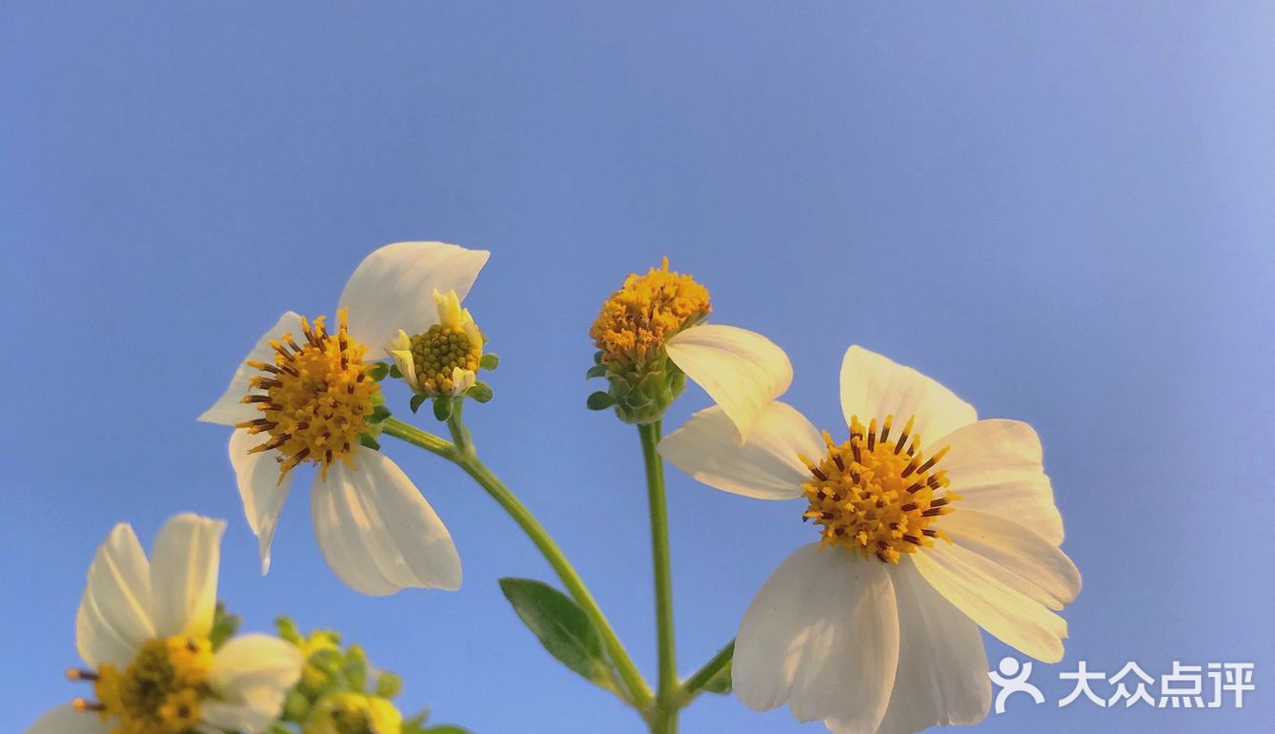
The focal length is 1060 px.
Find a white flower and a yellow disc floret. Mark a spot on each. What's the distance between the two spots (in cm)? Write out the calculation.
White flower: at (336, 424), depth ≈ 7.2 cm
Yellow disc floret: at (313, 397), depth ≈ 7.3 cm
Difference across the image ≈ 0.3 cm
Depth difference = 7.3 - 7.2 = 0.1 cm
Total distance = sqrt(difference across the image^2 + depth difference^2) = sqrt(0.3^2 + 0.1^2) = 0.3 cm
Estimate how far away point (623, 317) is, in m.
0.076
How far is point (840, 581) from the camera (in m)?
0.069
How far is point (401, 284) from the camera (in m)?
0.077
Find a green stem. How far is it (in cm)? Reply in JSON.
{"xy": [538, 540], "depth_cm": 7.3}
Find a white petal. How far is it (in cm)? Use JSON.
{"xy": [750, 458], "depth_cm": 6.8}
